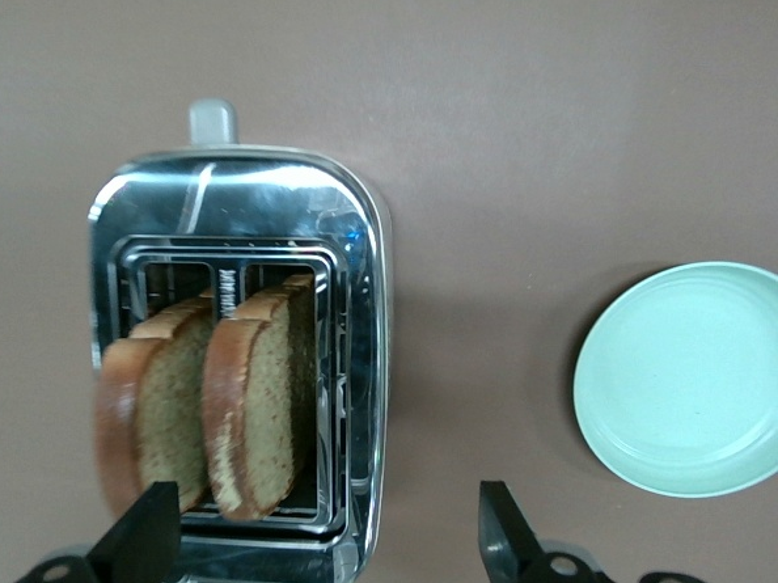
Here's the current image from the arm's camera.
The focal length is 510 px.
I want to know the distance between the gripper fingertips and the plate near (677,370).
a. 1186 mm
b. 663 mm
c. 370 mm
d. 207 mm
c. 370 mm
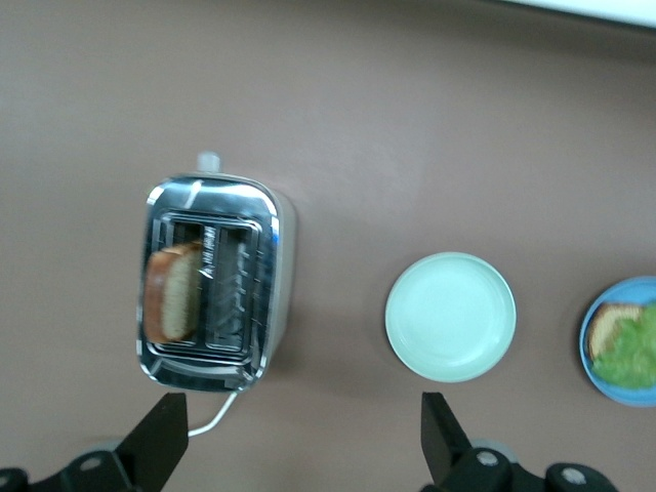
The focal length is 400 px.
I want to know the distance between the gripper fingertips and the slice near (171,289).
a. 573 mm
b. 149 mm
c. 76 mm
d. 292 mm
d. 292 mm
